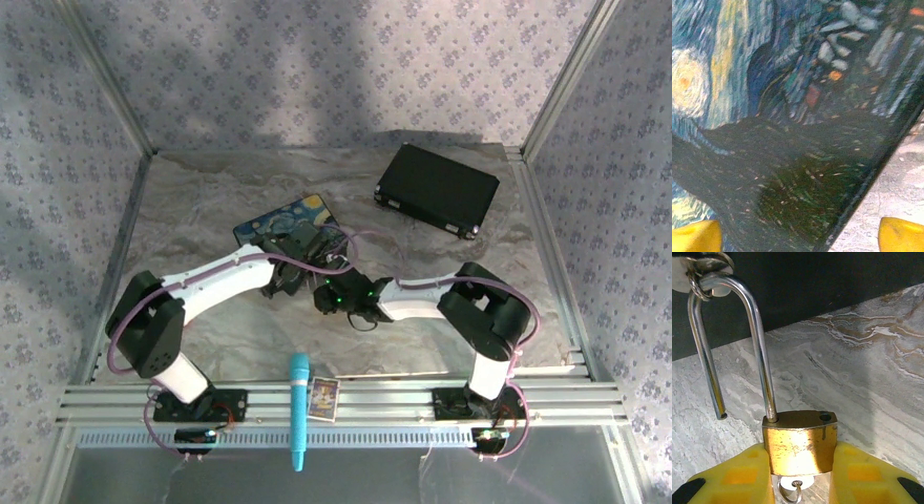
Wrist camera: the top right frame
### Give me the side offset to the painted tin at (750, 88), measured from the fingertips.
left by 0.7 inches

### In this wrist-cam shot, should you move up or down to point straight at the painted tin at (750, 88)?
up

